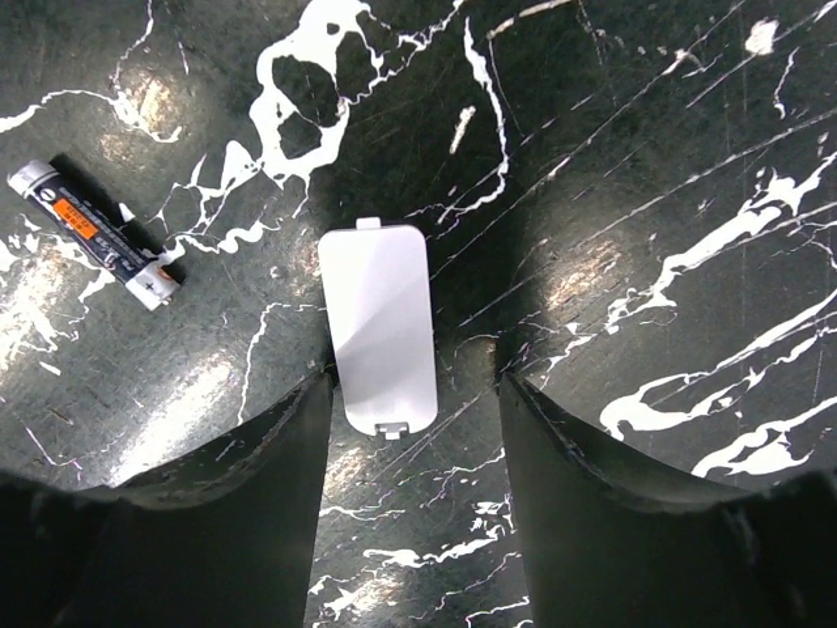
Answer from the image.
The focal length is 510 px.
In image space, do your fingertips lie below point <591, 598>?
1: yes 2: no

2

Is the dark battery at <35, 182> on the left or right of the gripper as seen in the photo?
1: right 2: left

2

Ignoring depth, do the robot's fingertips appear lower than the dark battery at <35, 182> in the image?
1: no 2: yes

2

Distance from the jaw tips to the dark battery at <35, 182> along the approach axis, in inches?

0.8 in

